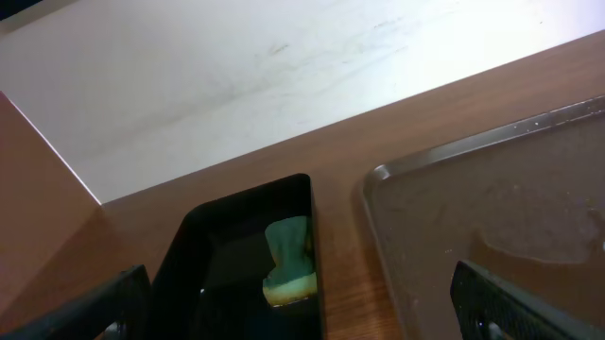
Operator: Is 19 centimeters more than the distance from the fingertips to the tray at (490, 199)? Answer yes or no.
Robot: No.
